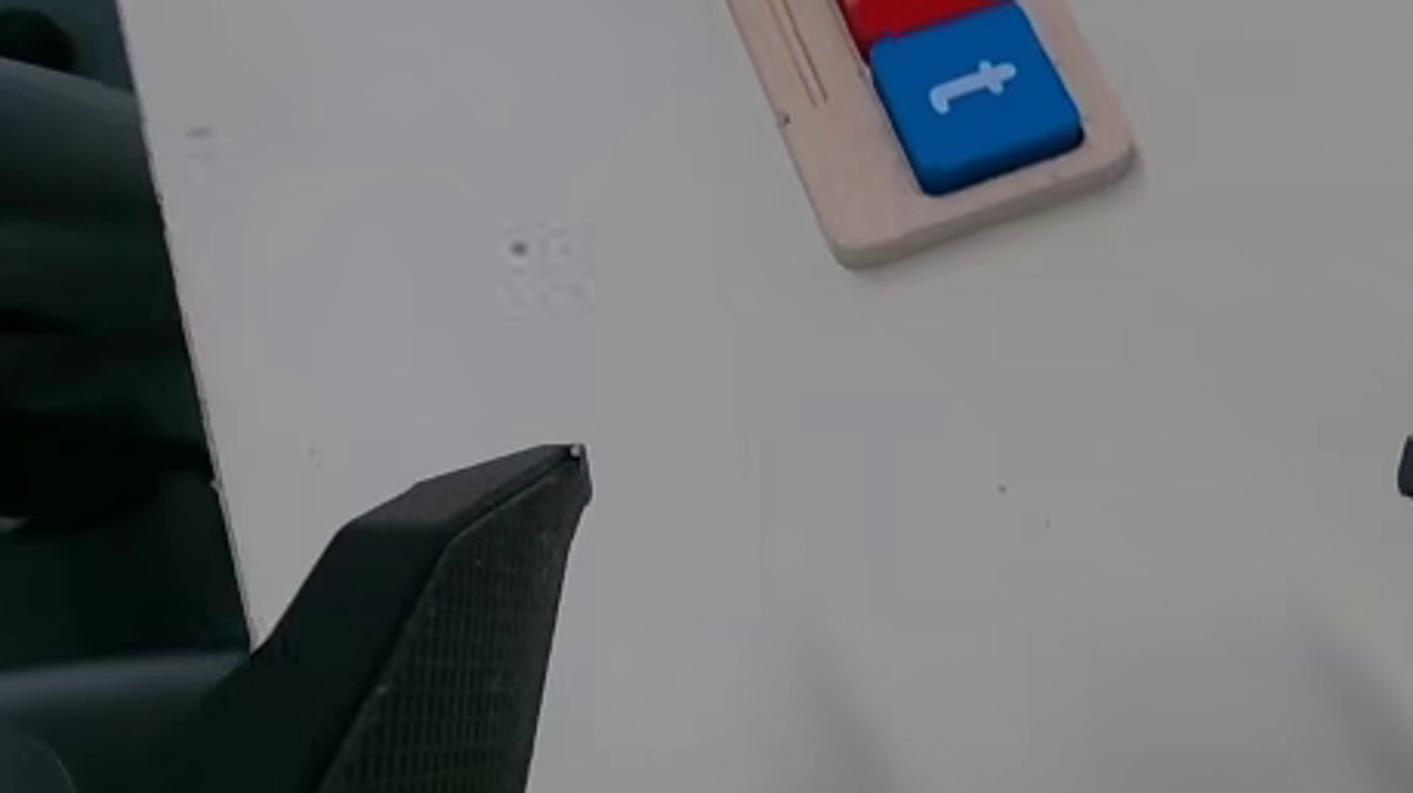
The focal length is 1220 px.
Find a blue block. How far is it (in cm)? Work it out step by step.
Location: (976, 100)
Edges: (897, 124), (1054, 69)
Size in the image = √((1054 - 897)² + (124 - 69)²) = 166 px
True size ≈ 3.0 cm
Distance from the camera = focal length × true size / size in the image = 1220 × 3.0 / 166 = 22.0 cm
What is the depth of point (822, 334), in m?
0.20
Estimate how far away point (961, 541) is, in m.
0.19
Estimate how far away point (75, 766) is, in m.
0.31
